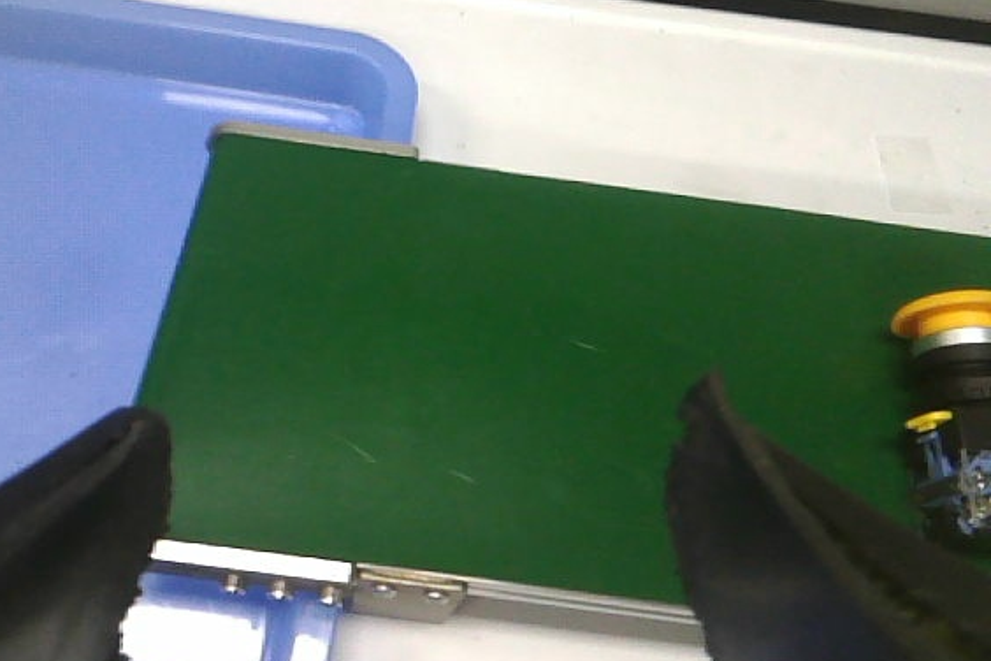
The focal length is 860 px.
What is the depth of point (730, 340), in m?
0.30
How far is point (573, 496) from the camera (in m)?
0.27
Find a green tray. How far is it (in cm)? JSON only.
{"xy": [422, 364], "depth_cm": 28.6}
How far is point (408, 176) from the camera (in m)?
0.32
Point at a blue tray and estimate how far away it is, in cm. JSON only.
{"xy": [39, 118], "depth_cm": 39.4}
